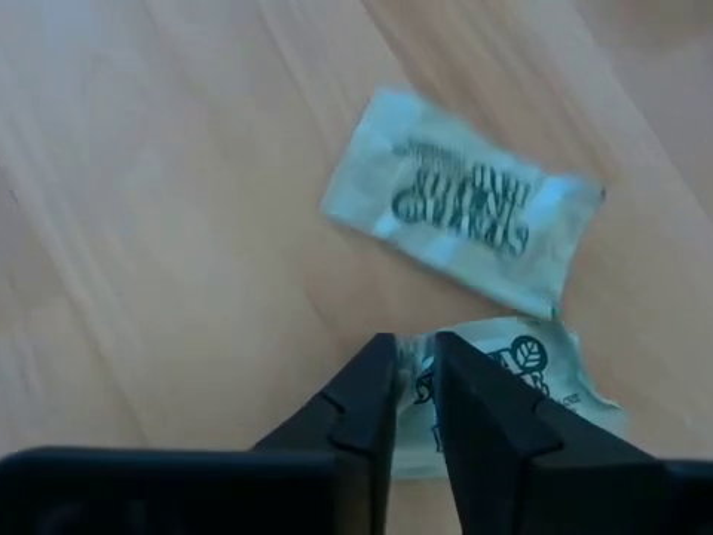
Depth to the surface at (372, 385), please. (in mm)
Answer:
78
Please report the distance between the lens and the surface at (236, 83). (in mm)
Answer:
109
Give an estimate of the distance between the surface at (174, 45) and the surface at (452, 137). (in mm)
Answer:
66
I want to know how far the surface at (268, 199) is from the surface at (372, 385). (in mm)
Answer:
50
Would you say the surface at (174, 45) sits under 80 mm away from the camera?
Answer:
No.
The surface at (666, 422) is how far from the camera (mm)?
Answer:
107
